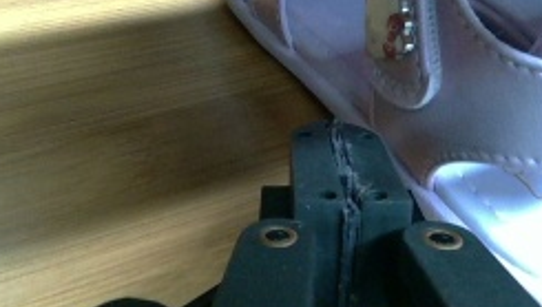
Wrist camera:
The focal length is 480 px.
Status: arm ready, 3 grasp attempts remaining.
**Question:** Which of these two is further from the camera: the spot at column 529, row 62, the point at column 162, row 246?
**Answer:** The point at column 162, row 246.

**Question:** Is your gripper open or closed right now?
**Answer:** My gripper is closed, with its fingers pressed together.

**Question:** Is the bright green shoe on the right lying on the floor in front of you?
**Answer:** The shoe on the right is not green; it is a pale pinkish-lilac.

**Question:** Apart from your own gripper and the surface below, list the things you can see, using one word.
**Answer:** Sandal

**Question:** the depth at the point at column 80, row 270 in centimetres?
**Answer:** About 10.8 centimeters.

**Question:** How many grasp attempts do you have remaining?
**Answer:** 3 grasp attempts

